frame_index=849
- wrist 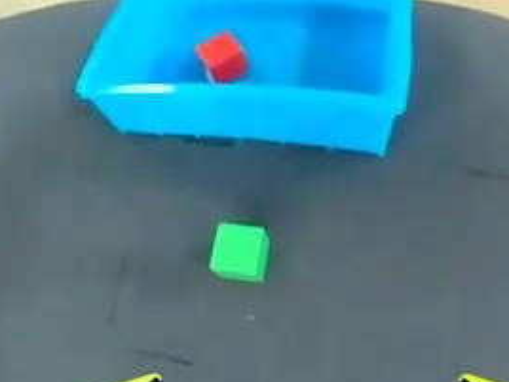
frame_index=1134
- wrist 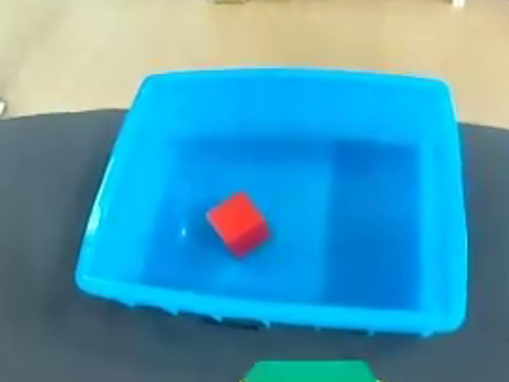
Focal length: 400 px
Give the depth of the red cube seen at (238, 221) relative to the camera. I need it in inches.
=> Estimated at 10.6 inches.
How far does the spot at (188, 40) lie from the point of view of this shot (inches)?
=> Depth: 62.2 inches.
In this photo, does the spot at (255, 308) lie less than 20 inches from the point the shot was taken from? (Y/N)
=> Y
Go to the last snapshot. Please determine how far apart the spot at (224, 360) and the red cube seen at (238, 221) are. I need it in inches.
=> ~3.7 inches
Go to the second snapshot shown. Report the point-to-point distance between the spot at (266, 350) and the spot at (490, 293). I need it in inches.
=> I'd say 6.4 inches.
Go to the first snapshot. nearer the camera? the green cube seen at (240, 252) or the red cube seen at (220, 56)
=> The closer one is the green cube.
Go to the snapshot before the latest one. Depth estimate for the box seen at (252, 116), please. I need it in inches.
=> The box seen at (252, 116) sits about 10.5 inches away.
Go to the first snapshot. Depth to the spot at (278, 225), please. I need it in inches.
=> Roughly 10.9 inches from the viewpoint.
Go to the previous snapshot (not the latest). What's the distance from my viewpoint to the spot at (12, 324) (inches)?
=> 11.3 inches from the camera.
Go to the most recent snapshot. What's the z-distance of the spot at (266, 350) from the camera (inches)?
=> 10.0 inches from the camera.
